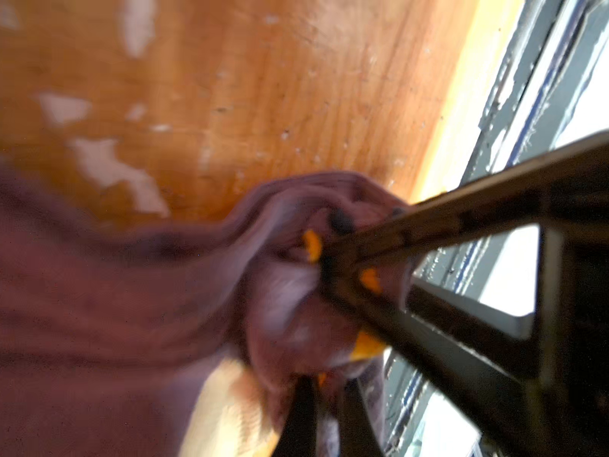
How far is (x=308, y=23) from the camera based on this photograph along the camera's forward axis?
0.068 m

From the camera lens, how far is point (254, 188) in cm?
7.7

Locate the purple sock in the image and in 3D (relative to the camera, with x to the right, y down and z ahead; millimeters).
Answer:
[282,312], at (-6, 23, 75)

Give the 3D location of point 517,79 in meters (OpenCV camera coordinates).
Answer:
(0.121, -0.079, 0.133)

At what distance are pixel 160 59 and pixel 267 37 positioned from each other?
2.6 cm

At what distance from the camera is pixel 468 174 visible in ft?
0.472

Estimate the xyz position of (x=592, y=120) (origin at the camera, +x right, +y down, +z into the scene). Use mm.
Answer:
(262, -92, 208)

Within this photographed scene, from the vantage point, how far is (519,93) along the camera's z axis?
140mm

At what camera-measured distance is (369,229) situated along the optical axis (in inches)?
2.56

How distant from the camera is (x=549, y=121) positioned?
0.165 metres

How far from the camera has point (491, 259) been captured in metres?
0.202

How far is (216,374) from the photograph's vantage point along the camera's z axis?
0.288 ft

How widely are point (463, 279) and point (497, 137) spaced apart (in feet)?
0.321

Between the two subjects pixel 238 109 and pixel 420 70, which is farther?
pixel 420 70

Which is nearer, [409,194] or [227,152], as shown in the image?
[227,152]

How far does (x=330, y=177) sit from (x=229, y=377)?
0.074m

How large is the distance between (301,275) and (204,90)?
0.168 ft
